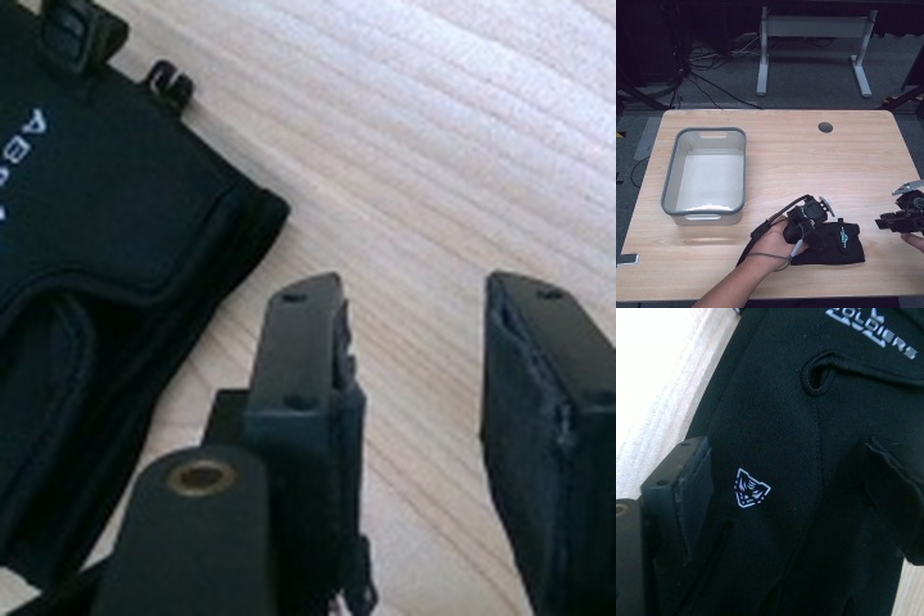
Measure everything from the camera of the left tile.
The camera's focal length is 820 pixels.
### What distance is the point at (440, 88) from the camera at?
Around 17.2 centimetres

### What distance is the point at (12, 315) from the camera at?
Around 15.5 centimetres

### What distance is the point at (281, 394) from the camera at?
Around 7.8 centimetres

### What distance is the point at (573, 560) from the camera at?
Around 7.5 centimetres

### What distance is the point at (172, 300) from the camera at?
Around 16.1 centimetres

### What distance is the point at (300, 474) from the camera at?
Around 7.6 centimetres

